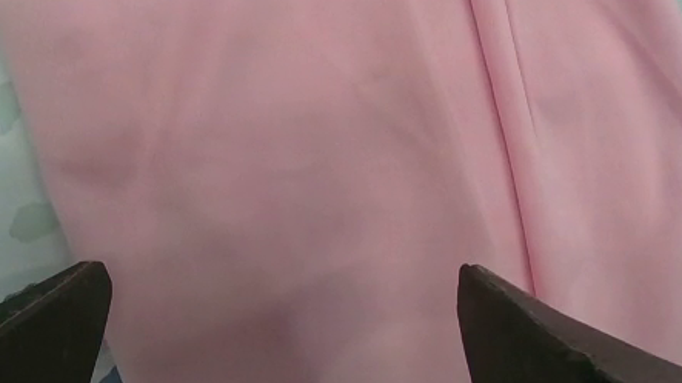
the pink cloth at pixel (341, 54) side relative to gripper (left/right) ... right
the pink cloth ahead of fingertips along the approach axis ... 8 cm
